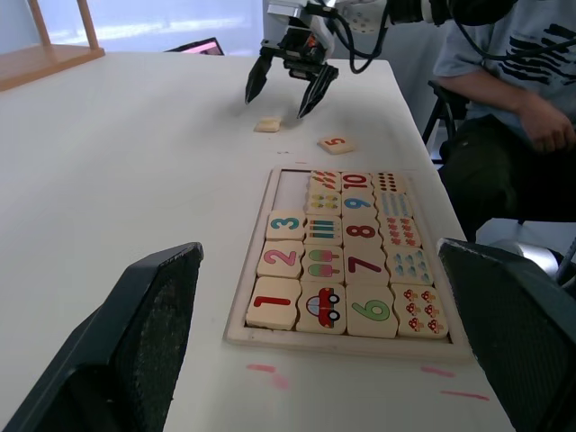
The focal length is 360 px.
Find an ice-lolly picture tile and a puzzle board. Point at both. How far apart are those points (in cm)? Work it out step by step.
Ice-lolly picture tile: pixel (322, 301), depth ≈ 21.2 cm
Puzzle board: pixel (343, 276), depth ≈ 22.9 cm
Difference across the image ≈ 1.9 cm
Depth difference = 22.9 − 21.2 = 1.7 cm
Straight-line distance = √(difference across the image² + depth difference²) = √(1.9² + 1.7²) = 2.5 cm
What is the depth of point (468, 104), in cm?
97.9
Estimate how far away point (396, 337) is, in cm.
19.6
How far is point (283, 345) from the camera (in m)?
0.191
